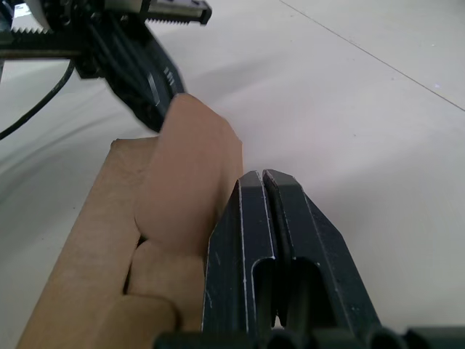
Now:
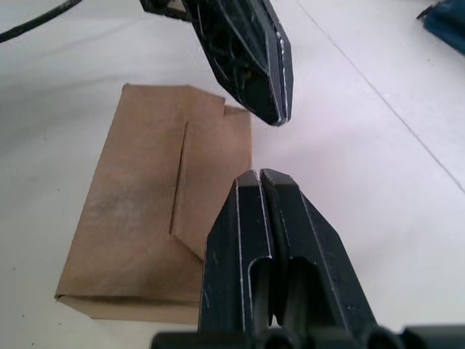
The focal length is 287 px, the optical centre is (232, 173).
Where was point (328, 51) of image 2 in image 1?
[346, 61]
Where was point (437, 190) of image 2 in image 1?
out of view
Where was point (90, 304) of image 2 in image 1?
out of view
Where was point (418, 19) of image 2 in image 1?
out of view
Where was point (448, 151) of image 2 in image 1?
out of view
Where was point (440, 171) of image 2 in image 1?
out of view
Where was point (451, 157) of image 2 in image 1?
out of view
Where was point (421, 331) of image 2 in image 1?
on the gripper
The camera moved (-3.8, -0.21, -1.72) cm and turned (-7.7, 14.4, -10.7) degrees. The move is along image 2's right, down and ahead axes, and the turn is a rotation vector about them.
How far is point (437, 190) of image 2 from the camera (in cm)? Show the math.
Match in image 1: out of view, so can't triangulate
Depth by eye ≈ 22.6 cm
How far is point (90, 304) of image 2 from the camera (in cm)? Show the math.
Match in image 1: out of view, so can't triangulate
Depth by eye ≈ 10.0 cm
